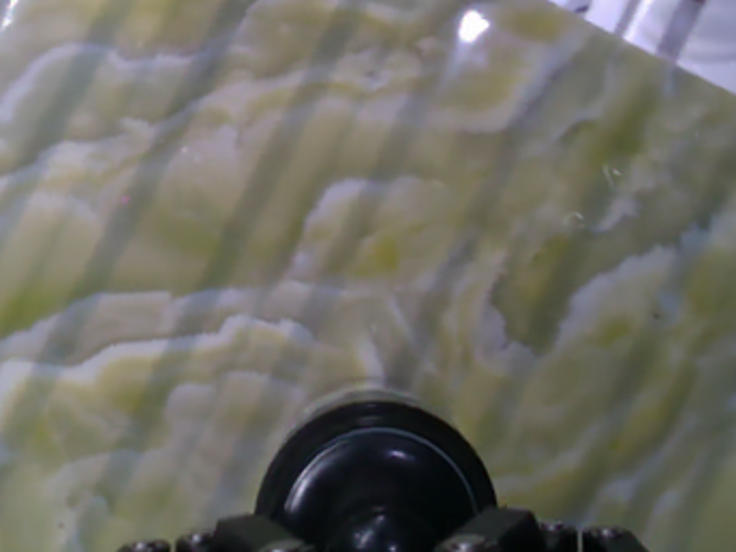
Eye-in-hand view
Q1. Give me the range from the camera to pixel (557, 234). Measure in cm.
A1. about 36.9 centimeters

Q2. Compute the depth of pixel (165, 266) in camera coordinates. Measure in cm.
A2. about 36.6 centimeters

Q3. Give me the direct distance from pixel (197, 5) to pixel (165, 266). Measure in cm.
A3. about 10.1 centimeters

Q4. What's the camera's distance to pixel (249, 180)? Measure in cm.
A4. about 36.8 centimeters

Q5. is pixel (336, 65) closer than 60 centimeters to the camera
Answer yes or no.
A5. yes

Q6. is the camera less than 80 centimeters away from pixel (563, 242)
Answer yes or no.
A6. yes

